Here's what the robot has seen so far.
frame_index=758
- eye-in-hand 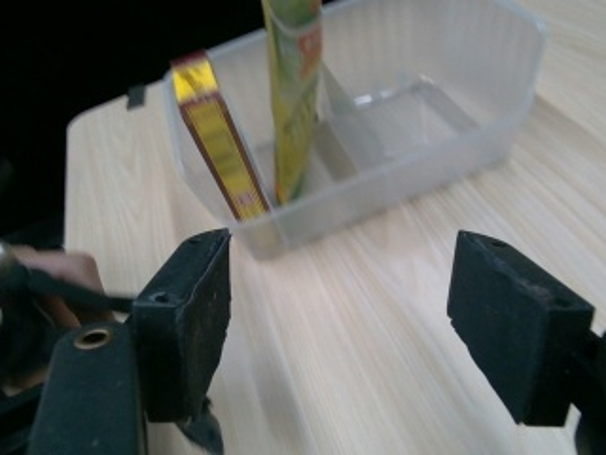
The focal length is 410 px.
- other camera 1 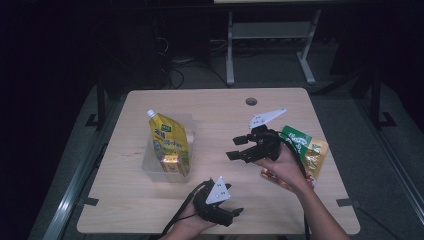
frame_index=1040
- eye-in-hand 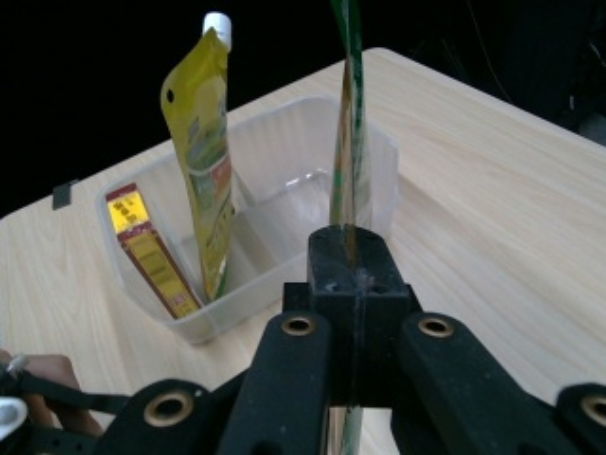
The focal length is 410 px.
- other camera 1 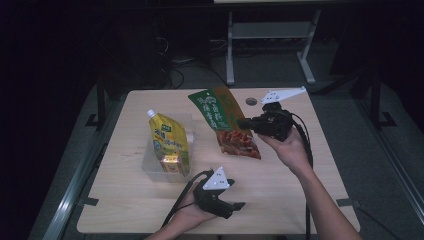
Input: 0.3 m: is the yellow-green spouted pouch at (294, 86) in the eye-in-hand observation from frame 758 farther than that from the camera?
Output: No
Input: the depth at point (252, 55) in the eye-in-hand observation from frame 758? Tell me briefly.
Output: About 0.325 m from the camera.
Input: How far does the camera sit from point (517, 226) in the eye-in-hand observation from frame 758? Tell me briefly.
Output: Looks like 0.272 m.
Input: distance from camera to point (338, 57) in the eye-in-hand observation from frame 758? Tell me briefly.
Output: The camera is 0.348 m from point (338, 57) in the eye-in-hand observation from frame 758.
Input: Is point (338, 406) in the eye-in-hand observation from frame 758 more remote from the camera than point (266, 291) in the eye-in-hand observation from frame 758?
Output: No
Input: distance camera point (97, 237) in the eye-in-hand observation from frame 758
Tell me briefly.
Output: Somewhere near 0.354 m.
